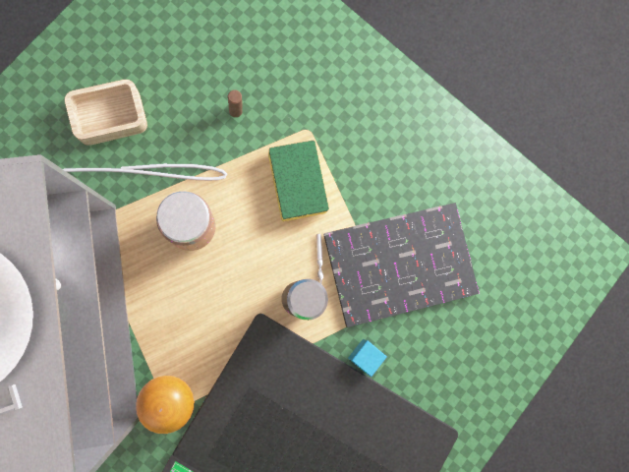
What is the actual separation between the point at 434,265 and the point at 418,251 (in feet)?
0.112

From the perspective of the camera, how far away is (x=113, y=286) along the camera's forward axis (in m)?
0.839

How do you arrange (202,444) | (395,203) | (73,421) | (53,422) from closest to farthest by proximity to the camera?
(53,422) → (73,421) → (202,444) → (395,203)

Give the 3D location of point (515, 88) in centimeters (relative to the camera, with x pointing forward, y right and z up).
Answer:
(178.9, 62.0, 45.3)

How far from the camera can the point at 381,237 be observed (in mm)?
884

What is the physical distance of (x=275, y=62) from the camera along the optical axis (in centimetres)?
90.7

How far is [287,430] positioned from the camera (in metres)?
0.840

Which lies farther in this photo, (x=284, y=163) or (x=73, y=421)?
(x=284, y=163)

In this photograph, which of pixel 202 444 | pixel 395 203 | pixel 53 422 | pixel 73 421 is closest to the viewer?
pixel 53 422

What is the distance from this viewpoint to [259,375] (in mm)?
844

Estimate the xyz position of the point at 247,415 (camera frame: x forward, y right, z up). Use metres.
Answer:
(0.836, -0.097, -0.259)

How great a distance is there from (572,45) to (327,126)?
4.221 feet

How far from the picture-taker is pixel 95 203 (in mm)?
787

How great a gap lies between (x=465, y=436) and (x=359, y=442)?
167mm

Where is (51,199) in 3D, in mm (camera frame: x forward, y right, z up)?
(694, -315, 44)

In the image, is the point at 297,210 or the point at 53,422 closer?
the point at 53,422

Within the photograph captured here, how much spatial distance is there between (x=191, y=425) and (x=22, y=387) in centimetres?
34.0

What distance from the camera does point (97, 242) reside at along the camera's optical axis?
33.18 inches

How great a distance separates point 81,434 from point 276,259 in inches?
13.93

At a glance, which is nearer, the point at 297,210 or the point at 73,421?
the point at 73,421

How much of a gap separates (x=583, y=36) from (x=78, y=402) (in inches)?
71.36

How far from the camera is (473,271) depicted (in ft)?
2.937

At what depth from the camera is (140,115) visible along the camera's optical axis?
0.839m
